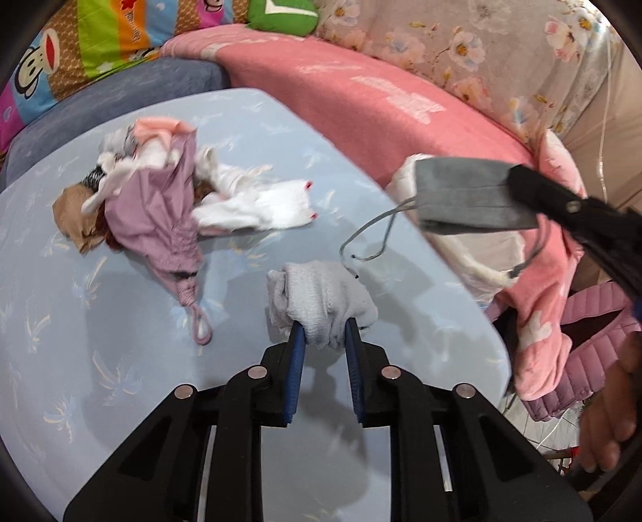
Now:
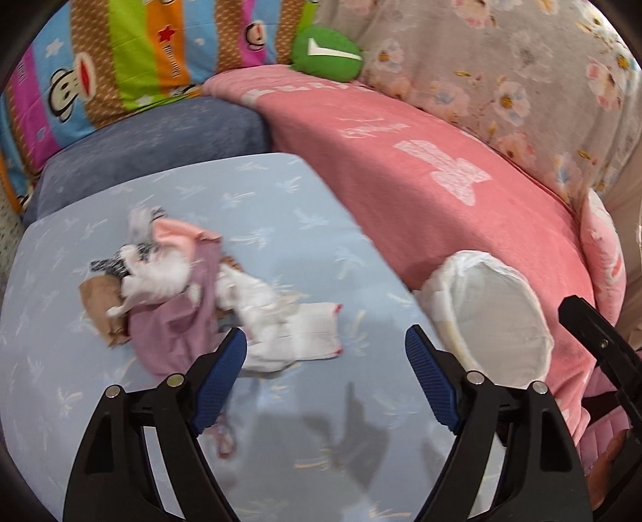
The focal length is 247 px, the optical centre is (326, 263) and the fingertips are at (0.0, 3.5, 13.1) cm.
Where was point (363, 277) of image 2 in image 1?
[330, 167]
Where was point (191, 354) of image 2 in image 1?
[169, 205]
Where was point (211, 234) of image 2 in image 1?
[188, 127]
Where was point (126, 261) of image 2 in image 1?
[102, 165]
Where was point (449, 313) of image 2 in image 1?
[415, 195]
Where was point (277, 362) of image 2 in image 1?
[253, 216]
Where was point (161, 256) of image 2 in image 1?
[139, 153]
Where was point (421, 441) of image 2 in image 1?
[413, 310]
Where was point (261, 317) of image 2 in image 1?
[236, 183]
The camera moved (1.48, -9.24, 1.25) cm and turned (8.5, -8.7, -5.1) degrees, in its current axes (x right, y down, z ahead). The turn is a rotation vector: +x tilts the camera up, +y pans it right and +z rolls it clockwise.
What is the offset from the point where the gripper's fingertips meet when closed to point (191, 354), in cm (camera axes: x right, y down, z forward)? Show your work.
Match in image 1: (169, 205)
Lens distortion: too large to triangulate
Estimated depth ~ 14.9 cm
Right of the camera ~ -9.7 cm
Down from the camera ~ 6.6 cm
Offset = (right, down, depth) - fingertips = (-9.7, 6.6, 14.9) - (0.0, 3.5, 13.1) = (-9.7, 3.1, 1.8) cm
Between the fingers? no
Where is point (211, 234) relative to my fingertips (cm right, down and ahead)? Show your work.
Match in image 1: (188, 127)
Lens distortion: too large to triangulate
Estimated depth ~ 22.4 cm
Right of the camera ~ -11.3 cm
Down from the camera ~ -2.8 cm
Offset = (right, down, depth) - fingertips = (-11.3, -2.8, 22.4) - (0.0, 3.5, 13.1) = (-11.3, -6.3, 9.3) cm
Between the fingers? no
